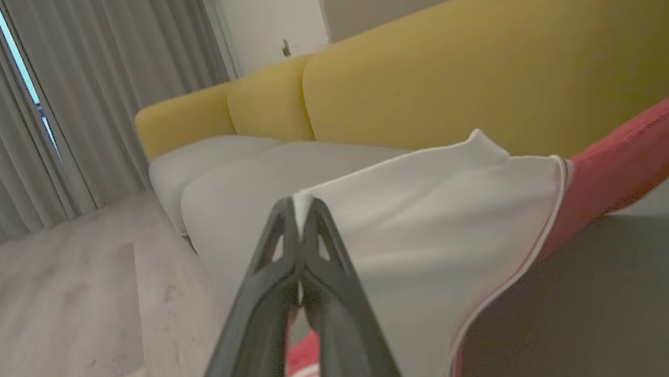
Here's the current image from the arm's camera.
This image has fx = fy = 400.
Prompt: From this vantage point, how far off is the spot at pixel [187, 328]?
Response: about 1129 millimeters

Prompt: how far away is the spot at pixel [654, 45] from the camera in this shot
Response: about 712 millimeters

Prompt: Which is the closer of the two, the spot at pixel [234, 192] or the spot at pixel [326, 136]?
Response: the spot at pixel [234, 192]

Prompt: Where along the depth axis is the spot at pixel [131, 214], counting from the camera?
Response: about 2536 millimeters

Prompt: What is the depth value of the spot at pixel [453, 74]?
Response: about 890 millimeters

